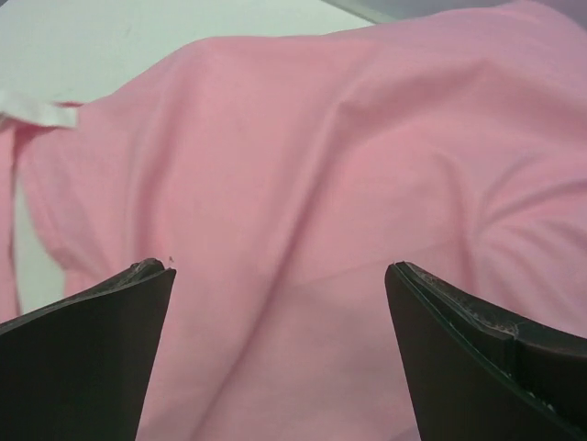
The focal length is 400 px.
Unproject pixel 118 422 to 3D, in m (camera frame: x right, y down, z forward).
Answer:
(-0.046, 0.053, 0.103)

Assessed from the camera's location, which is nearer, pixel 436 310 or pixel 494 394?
pixel 494 394

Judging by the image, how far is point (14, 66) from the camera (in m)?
0.527

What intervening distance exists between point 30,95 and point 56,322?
0.551 meters

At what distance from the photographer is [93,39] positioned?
1.787 ft

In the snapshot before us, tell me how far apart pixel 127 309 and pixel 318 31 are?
1.733 ft

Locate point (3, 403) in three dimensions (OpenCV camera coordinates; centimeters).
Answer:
(-4.6, 2.9, 6.1)

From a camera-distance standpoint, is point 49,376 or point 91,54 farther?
point 91,54

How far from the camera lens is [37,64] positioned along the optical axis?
528 mm

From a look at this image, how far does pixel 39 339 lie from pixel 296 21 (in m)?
0.568

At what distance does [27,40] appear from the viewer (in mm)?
544

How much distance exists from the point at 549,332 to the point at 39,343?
0.102m

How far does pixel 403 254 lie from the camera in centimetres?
27.2

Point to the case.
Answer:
[358, 184]

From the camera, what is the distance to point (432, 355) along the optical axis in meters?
0.108

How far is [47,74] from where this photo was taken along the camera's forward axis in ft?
1.710

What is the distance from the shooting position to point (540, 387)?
0.063 metres

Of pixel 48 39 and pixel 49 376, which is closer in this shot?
pixel 49 376
